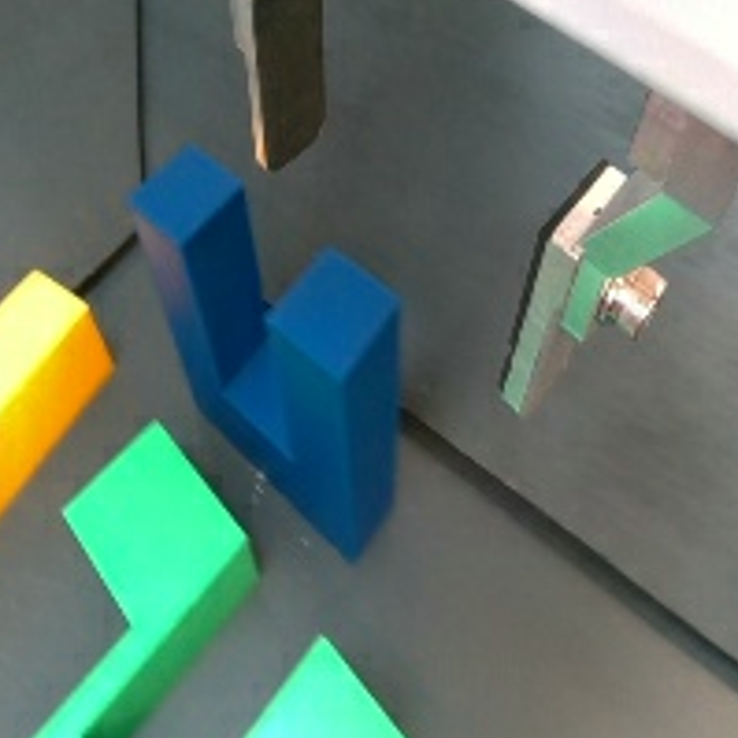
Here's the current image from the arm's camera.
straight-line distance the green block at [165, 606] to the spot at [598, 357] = 7.2 in
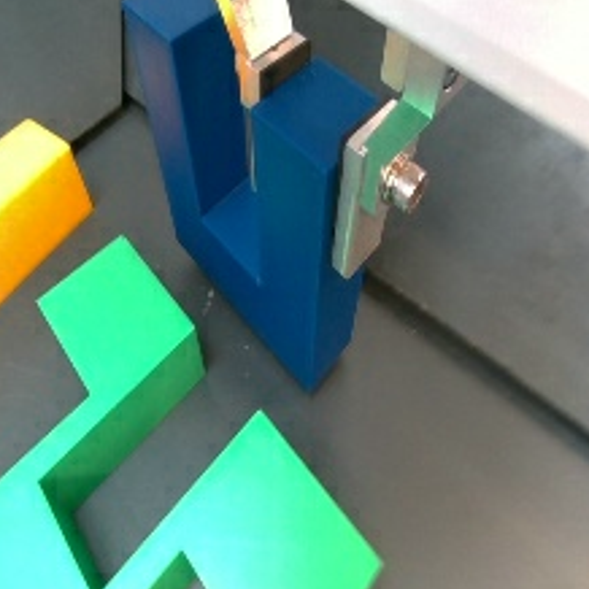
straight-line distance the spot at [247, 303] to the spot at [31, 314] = 4.6 in
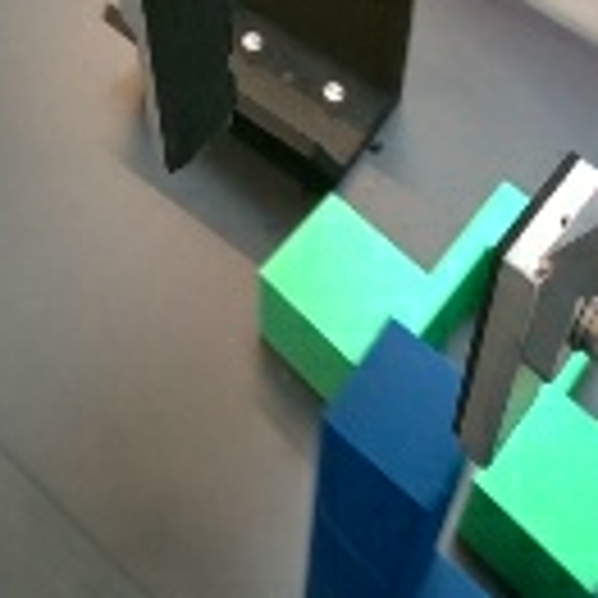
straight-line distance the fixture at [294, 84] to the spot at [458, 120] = 3.3 in
